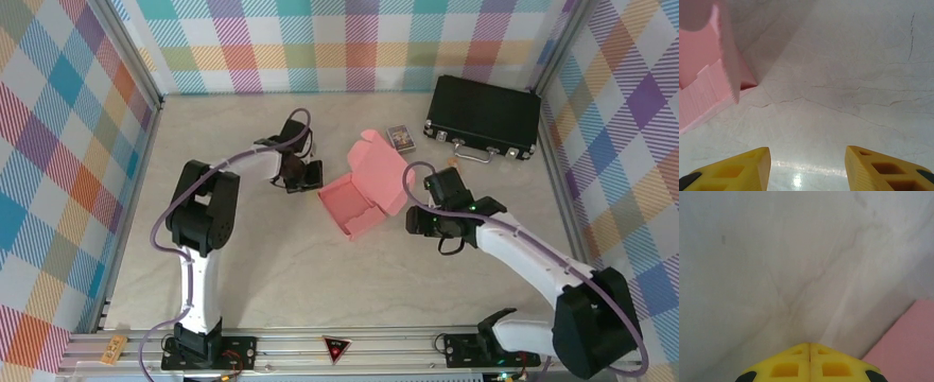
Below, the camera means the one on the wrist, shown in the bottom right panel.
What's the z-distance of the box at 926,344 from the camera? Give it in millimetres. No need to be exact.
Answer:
In camera coordinates, the box at 926,344 has a depth of 94 millimetres.
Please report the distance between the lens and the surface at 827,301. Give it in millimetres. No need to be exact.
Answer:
The surface at 827,301 has a depth from the camera of 94 millimetres.
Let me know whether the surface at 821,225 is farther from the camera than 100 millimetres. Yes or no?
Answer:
No
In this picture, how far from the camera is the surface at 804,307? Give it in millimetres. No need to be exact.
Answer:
The estimated depth of the surface at 804,307 from the camera is 89 millimetres.
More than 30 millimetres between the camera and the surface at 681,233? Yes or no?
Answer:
Yes
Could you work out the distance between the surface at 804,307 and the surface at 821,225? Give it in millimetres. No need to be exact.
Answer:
The vector from the surface at 804,307 to the surface at 821,225 has a length of 42 millimetres.
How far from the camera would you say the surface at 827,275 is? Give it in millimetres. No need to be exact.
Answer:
The depth of the surface at 827,275 is 91 millimetres.
